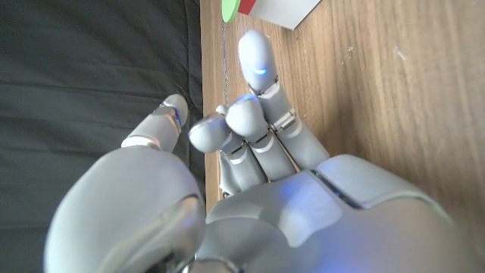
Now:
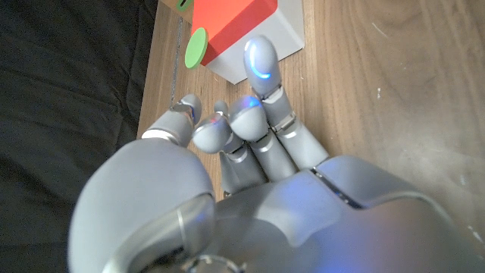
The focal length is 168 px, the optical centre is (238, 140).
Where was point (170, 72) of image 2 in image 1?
[219, 53]
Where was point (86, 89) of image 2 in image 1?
[158, 92]
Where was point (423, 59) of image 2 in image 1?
out of view
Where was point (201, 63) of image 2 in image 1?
[242, 12]
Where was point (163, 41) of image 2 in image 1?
[209, 24]
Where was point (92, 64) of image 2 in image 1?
[159, 69]
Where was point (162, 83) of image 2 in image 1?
[215, 67]
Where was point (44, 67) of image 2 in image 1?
[129, 83]
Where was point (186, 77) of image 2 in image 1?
[235, 51]
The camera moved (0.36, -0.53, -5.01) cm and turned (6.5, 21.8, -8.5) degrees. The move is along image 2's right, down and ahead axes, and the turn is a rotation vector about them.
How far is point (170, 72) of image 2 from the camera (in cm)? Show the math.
In image 1: (219, 53)
Lens distortion: small, but non-square pixels can throw off triangulation
Depth: about 47.5 cm
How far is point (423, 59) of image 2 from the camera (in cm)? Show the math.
In image 1: out of view, so can't triangulate
Depth: about 12.2 cm
